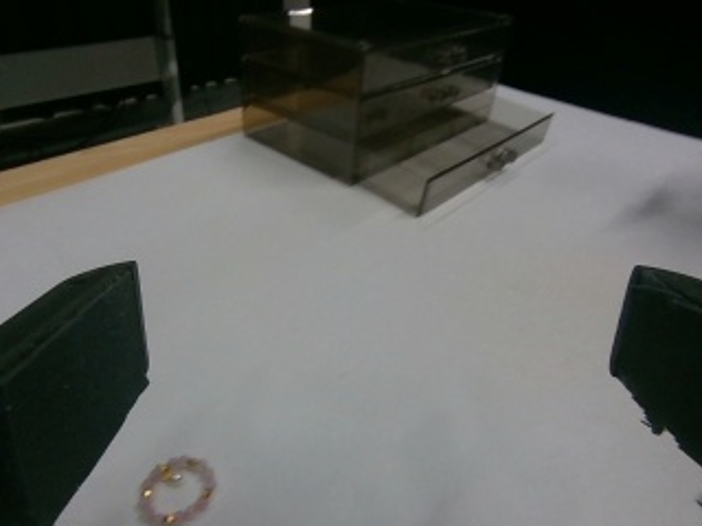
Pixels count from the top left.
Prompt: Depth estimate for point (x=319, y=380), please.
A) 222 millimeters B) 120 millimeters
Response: A

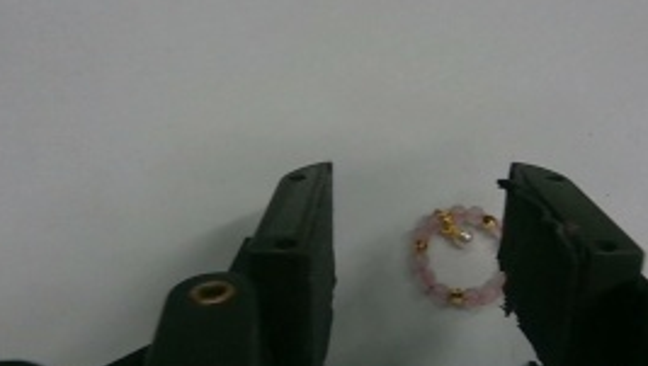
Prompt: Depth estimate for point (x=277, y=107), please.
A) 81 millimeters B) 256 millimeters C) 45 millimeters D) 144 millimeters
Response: D

